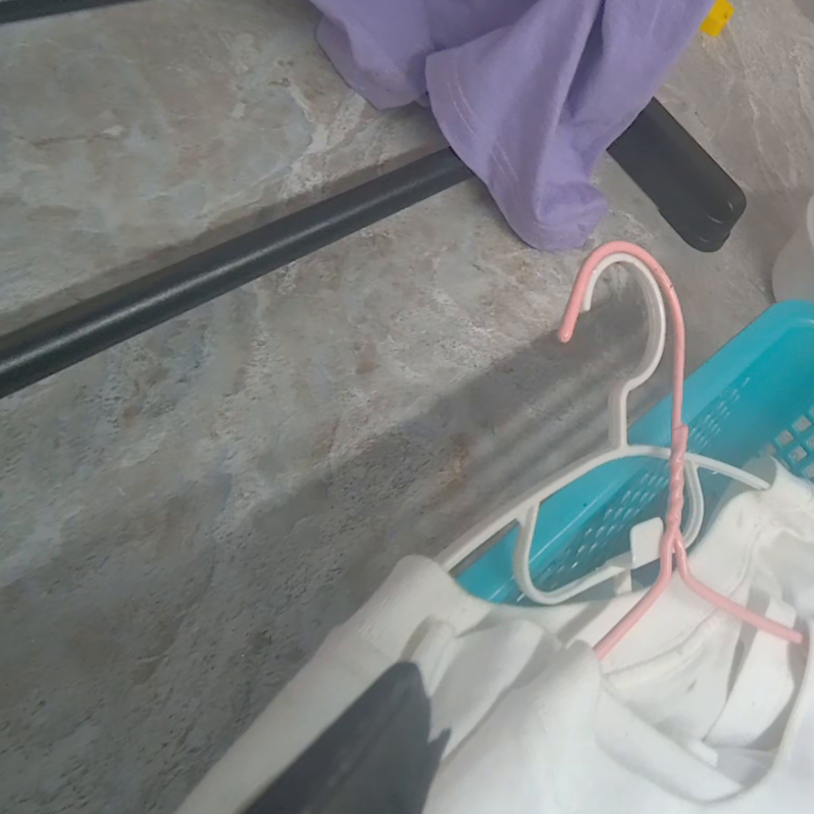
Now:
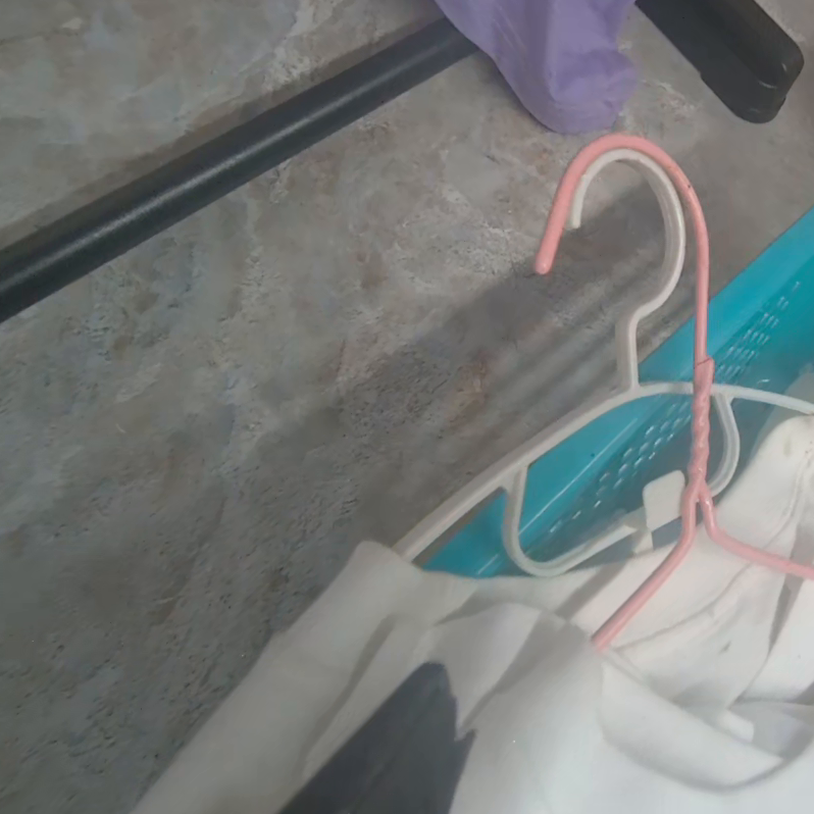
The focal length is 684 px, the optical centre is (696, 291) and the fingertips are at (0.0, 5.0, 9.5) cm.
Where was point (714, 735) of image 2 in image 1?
[687, 758]
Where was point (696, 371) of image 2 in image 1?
[674, 436]
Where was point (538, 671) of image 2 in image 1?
[549, 671]
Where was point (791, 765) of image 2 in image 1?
[750, 791]
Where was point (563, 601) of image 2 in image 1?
[561, 626]
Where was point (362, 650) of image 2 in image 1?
[405, 643]
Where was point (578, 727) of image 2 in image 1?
[580, 727]
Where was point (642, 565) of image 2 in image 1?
[624, 602]
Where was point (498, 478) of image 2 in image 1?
[513, 512]
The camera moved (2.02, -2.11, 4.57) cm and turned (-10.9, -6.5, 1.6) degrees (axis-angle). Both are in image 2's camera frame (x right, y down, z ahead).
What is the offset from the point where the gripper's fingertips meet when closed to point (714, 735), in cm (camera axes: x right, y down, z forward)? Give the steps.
Match in image 1: (687, 758)
Lens distortion: small
Corrected for the turn = (687, 758) rotated by (10.9, 6.5, -1.6) degrees = (772, 588)
Shift in y = 588 - 735 = -147 px
Pixels from centre = 588 - 291 = 297 px
Depth = (focal length * move down - pixels from centre * move ahead) / shift = (684 * (-2.11) - 297 * 4.57) / (-147) = (-1443.24 - 1357.29) / (-147) = -2800.53 / (-147) = 19.1 cm
Right of the camera ≈ 0.5 cm
Down from the camera ≈ 11.6 cm
Offset = (right, down, depth) - fingertips = (0.5, 11.6, 19.1) - (0.0, 5.0, 9.5) = (0.5, 6.6, 9.6) cm
Between the fingers? no
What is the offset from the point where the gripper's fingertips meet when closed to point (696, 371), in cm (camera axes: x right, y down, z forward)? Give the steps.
Match in image 1: (674, 436)
Lens distortion: small, but non-square pixels can throw off triangulation
Depth by eye ≈ 19.4 cm
Right of the camera ≈ 0.0 cm
Down from the camera ≈ 2.1 cm
Offset = (right, down, depth) - fingertips = (0.0, 2.1, 19.4) - (0.0, 5.0, 9.5) = (0.0, -2.9, 9.9) cm
Between the fingers? no
